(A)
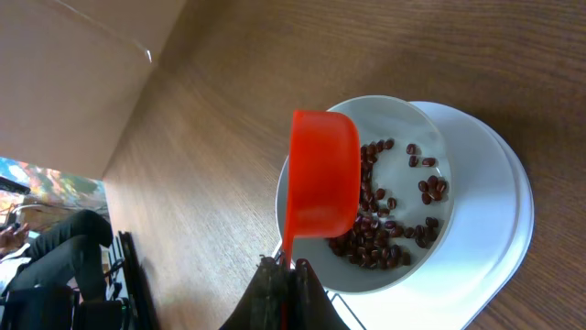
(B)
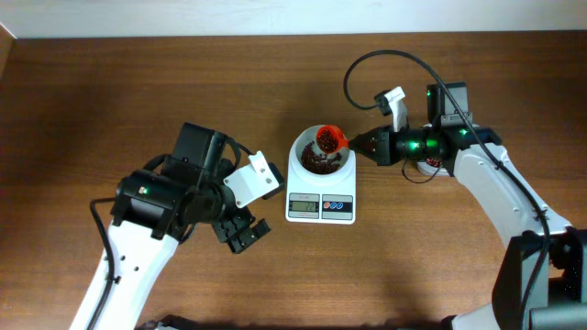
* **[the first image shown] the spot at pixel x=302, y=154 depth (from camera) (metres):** 0.108
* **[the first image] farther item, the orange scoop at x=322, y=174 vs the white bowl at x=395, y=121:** white bowl
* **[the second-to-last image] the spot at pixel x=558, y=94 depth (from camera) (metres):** 0.191
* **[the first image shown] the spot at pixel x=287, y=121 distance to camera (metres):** 0.370
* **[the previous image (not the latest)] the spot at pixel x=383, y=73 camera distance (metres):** 0.291
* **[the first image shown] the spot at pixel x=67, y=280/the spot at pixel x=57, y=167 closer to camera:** spot at pixel x=67, y=280
